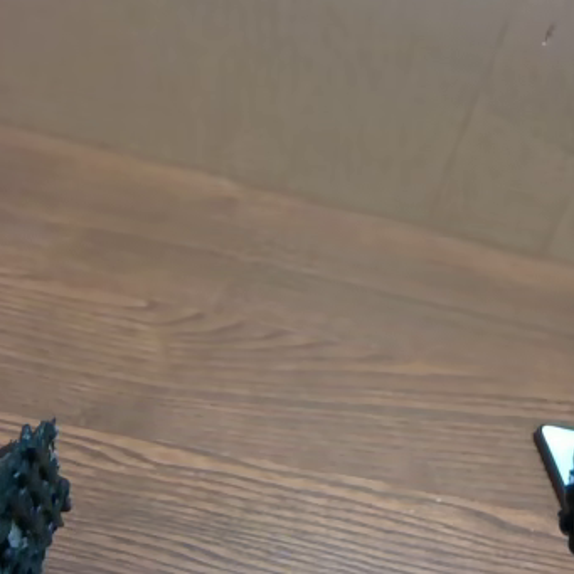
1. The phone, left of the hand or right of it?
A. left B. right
B. right
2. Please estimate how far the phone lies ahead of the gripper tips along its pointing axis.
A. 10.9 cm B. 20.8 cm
B. 20.8 cm
